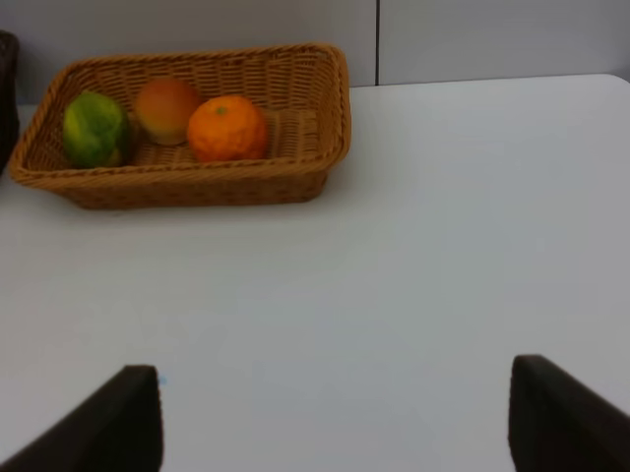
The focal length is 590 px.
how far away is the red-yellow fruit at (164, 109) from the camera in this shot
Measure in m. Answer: 0.589 m
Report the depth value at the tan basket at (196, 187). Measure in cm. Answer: 52.3 cm
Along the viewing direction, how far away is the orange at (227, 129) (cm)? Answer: 53.5 cm
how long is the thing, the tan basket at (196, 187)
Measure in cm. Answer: 29.8 cm
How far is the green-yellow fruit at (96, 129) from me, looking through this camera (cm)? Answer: 54.0 cm
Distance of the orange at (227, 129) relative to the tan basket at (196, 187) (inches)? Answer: 2.4 in
